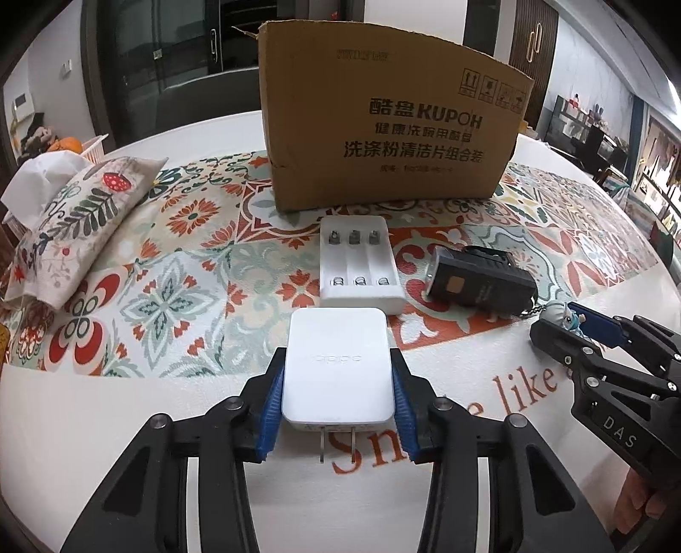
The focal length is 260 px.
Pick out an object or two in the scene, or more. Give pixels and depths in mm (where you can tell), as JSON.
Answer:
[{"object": "floral tissue cover", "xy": [73, 221]}, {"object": "white plug-in charger", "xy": [338, 373], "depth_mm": 99}, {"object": "white three-slot battery holder", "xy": [359, 271], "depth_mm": 155}, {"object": "tall cardboard box", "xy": [383, 128], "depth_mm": 158}]

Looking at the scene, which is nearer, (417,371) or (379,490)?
(379,490)

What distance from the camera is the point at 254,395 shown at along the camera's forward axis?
0.084 m

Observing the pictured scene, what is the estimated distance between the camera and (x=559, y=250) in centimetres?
20.1

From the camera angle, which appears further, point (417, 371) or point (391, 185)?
point (391, 185)

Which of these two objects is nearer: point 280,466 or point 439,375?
point 280,466

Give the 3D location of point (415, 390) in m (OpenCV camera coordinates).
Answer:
(0.028, 0.036, 0.086)

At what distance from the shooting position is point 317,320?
115 mm

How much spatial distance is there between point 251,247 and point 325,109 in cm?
10.8

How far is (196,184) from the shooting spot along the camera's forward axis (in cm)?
24.2

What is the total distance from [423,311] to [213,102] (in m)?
0.680

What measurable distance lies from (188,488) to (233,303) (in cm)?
10.8

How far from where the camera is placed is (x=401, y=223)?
7.90 inches

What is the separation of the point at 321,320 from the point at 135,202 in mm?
257

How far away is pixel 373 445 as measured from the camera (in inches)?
4.01

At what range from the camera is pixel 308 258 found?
0.565 feet

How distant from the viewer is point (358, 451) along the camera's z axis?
10.0cm

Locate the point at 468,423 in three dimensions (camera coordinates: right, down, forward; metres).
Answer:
(0.040, 0.041, 0.065)
